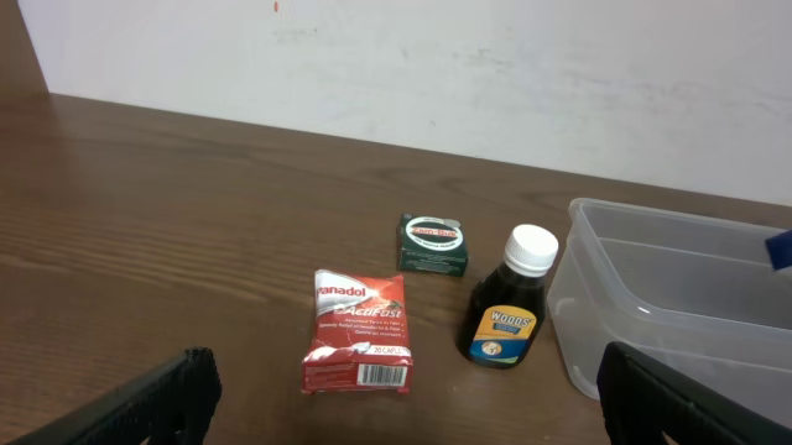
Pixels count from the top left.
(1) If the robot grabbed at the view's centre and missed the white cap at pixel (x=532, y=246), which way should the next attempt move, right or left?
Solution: right
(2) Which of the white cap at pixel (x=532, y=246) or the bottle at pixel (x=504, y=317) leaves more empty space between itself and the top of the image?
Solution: the bottle
